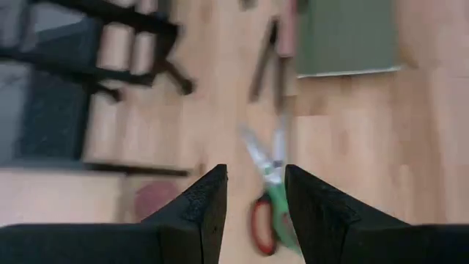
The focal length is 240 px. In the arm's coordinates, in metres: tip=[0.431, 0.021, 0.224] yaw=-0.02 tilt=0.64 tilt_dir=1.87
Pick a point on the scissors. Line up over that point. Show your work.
Scissors: at (272, 199)
Going straight down, the gripper lands at: (283, 189)
Offset right in the picture ~ -0.013 m
Offset up in the picture ~ -0.012 m
Picture right, in the arm's axes = (cos(yaw), sin(yaw)) = (cos(-0.02), sin(-0.02)) = (1.000, -0.020)
Picture up, in the arm's axes = (-sin(yaw), cos(yaw)) = (0.020, 1.000)
Move = offset right * picture right + offset up * picture up = -0.013 * (1.000, -0.020) + (-0.012) * (0.020, 1.000) = (-0.013, -0.012) m
Goal = tip + move = (0.431, 0.021) + (-0.013, -0.012) = (0.418, 0.009) m
Distance to move = sqrt((-0.013)**2 + (-0.012)**2) = 0.018 m
Lined up to begin with (within 0.02 m)? 0.018 < 0.02, so yes
